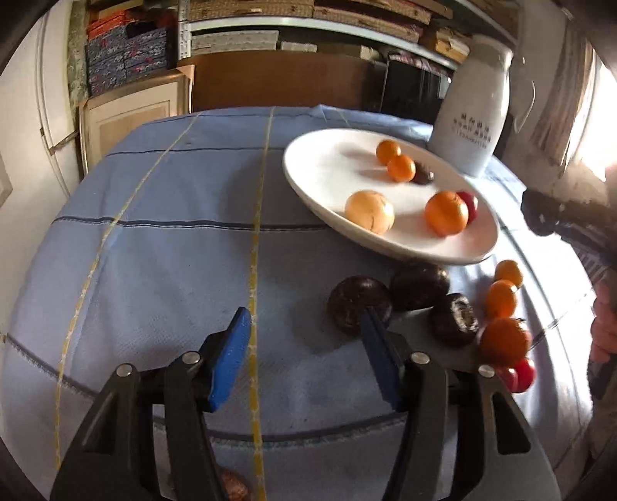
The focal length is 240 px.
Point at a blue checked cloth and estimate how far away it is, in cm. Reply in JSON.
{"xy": [173, 251], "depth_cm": 17.7}
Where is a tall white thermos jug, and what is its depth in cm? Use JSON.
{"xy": [474, 115], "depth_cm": 28.9}
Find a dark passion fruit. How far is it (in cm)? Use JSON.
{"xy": [356, 304], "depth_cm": 14.2}
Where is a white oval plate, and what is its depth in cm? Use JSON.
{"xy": [328, 165], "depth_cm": 27.5}
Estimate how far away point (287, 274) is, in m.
0.18
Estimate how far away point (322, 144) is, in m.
0.28
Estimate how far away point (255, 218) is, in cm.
21.3
